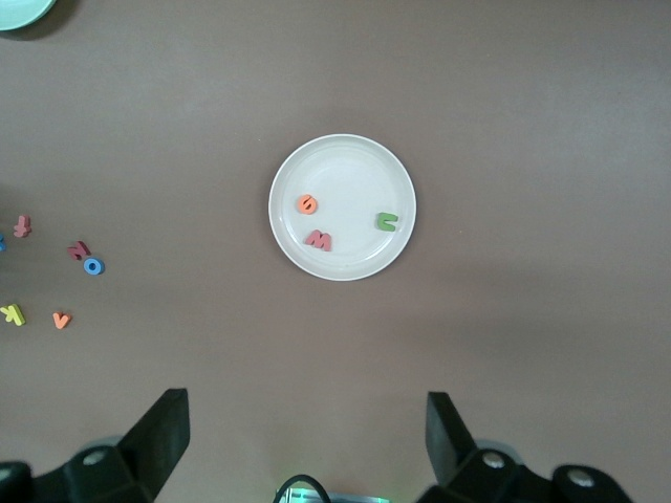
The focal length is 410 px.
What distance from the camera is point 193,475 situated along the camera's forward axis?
2.247 feet

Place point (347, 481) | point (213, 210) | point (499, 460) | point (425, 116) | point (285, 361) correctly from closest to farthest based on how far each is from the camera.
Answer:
point (499, 460)
point (425, 116)
point (213, 210)
point (285, 361)
point (347, 481)

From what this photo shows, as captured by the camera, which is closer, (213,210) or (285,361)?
(213,210)

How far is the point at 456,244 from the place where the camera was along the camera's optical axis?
580mm

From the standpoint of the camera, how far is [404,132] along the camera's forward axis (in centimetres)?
54.6

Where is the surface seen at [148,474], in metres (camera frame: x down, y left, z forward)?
(0.065, 0.056, 0.118)

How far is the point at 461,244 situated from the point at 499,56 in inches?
9.95

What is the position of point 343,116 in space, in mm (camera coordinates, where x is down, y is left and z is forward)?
(-183, -7, 544)

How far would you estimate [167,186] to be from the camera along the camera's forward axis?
1.874ft

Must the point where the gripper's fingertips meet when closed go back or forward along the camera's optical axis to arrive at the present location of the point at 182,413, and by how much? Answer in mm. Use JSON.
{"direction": "back", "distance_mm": 20}

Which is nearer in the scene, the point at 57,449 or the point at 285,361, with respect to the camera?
the point at 285,361

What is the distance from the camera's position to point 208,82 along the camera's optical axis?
1.764ft

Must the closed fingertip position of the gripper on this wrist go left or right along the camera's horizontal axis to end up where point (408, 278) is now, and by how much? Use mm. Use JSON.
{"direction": "right", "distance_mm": 113}

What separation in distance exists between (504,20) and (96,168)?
1.913 ft

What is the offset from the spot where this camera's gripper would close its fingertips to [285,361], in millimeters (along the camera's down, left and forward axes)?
(108, 71, 466)

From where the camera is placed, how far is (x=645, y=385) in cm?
62.3

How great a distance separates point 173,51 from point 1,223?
36.1 cm

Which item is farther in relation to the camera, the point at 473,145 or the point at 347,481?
the point at 347,481

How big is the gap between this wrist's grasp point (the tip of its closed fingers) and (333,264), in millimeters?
422

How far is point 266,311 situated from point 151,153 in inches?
10.94

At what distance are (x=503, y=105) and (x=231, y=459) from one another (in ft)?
2.255

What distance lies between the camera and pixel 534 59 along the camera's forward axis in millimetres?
522

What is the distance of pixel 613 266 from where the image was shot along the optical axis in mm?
582

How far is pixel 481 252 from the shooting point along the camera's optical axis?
582mm

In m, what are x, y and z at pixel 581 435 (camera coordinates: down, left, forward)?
(0.293, -0.391, 0.646)

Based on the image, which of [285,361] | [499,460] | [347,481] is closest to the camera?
[499,460]

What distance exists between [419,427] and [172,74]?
0.636 metres
